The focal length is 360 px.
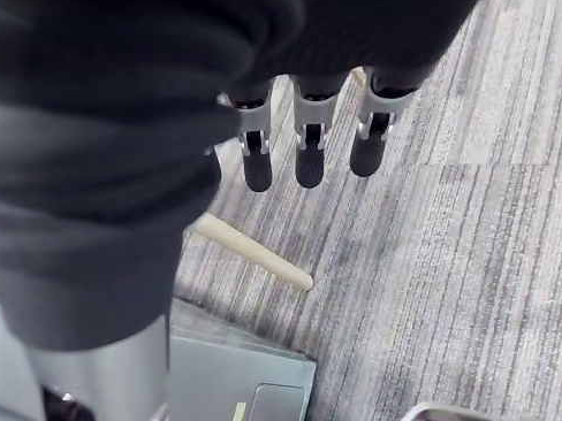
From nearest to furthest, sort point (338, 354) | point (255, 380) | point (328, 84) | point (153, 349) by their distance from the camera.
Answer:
1. point (153, 349)
2. point (328, 84)
3. point (255, 380)
4. point (338, 354)

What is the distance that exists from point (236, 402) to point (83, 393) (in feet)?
0.969

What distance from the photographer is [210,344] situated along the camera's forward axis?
0.975ft

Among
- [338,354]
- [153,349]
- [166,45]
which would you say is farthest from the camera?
[338,354]

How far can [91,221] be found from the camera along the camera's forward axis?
0.173ft

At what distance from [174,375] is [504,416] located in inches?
11.98

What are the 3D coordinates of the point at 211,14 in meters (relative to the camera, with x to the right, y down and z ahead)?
(-0.010, -0.027, 0.052)

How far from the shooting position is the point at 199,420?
0.952 ft

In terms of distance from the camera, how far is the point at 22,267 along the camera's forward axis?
51 millimetres

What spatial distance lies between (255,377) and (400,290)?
0.202 metres

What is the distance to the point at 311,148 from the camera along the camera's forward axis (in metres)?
0.178

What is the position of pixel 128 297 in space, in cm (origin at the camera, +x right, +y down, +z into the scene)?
(-2.7, 1.5, 6.1)

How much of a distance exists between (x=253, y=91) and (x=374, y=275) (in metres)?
0.379

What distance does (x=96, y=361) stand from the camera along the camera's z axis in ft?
0.206

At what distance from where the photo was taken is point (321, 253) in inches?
20.56

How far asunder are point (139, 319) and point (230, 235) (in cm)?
31.2

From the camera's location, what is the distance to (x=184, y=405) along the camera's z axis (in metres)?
0.278

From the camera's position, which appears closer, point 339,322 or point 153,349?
point 153,349

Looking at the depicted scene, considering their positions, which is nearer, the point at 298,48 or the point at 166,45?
the point at 166,45

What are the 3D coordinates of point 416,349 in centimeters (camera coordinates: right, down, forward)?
(14.7, 15.2, 40.4)

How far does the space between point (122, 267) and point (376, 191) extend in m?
0.485

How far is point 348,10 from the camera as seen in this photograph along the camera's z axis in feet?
0.235
